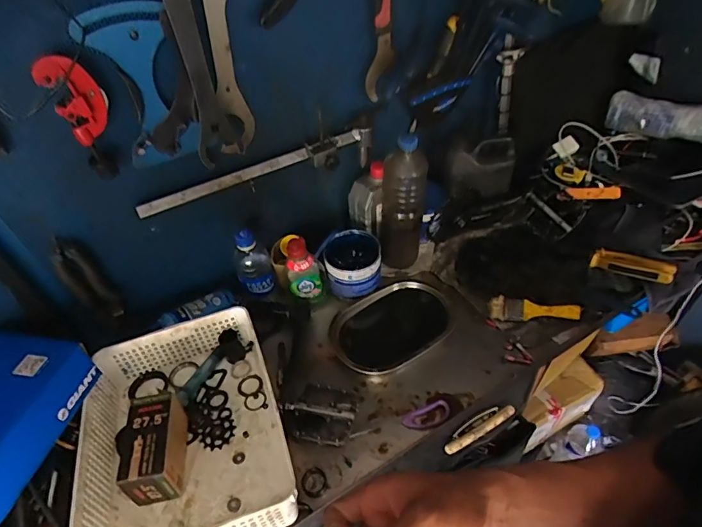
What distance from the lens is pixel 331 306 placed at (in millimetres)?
831

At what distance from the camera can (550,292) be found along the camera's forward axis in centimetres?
76.6

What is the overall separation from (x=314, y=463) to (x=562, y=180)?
71.7 centimetres

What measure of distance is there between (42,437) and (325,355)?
40.3 cm

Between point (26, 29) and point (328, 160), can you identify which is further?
point (328, 160)

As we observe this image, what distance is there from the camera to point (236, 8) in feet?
1.88

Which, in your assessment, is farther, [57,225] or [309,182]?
[309,182]

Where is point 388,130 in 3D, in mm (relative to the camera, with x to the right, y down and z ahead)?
(66, -232, 786)

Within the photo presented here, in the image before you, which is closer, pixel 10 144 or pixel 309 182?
pixel 10 144

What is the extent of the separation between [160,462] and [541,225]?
76.6 centimetres

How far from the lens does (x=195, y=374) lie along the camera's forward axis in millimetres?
713

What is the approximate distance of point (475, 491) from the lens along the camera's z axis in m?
0.35

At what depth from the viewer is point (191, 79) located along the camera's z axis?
1.892ft

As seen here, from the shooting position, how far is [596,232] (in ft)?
2.70

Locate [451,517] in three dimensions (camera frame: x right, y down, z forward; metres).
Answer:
(0.072, 0.181, 0.322)

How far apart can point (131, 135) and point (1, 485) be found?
44.0 centimetres

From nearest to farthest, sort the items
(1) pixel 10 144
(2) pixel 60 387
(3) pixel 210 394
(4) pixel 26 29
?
(4) pixel 26 29
(1) pixel 10 144
(2) pixel 60 387
(3) pixel 210 394

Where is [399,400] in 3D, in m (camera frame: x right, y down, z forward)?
(0.073, 0.209, 0.686)

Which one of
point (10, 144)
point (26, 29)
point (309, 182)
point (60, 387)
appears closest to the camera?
point (26, 29)

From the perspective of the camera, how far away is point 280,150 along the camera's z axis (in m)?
0.74

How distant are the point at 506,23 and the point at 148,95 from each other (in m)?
0.56

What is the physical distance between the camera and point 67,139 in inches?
21.16

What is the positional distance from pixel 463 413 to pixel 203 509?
37.8 cm
